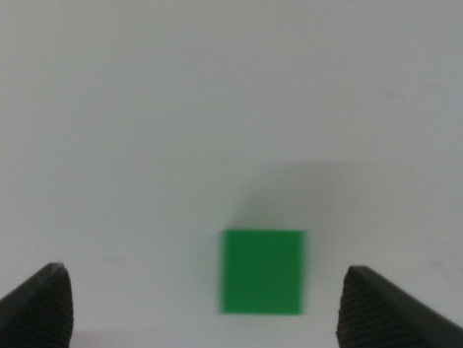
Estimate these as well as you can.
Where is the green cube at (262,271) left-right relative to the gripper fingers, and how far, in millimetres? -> right: 42
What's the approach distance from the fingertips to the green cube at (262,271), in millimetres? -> 134
